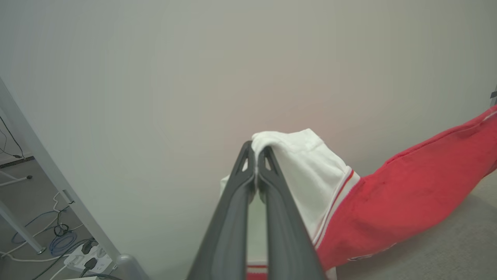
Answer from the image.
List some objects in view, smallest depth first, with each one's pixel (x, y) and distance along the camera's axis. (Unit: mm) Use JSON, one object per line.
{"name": "black power plug", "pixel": [91, 263], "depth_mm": 700}
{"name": "white power strip", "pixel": [76, 260], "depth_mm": 722}
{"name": "black power plug", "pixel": [86, 247], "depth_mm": 774}
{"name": "blue cable", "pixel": [59, 245], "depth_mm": 835}

